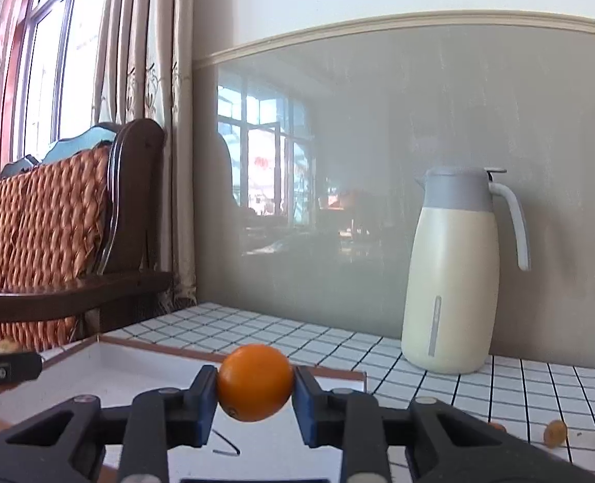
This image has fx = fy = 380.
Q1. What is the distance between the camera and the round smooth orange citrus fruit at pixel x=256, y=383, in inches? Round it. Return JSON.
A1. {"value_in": 5}

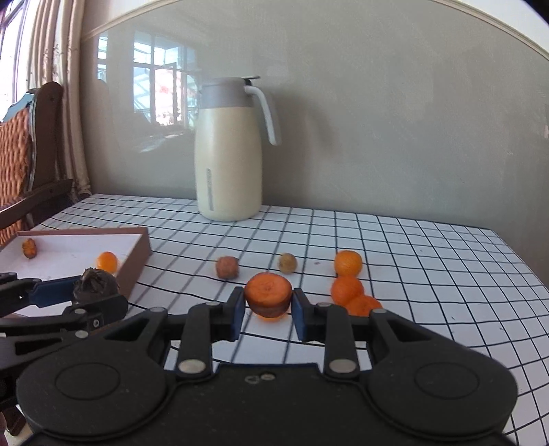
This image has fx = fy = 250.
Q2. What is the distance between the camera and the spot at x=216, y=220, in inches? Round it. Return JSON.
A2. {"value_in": 19}

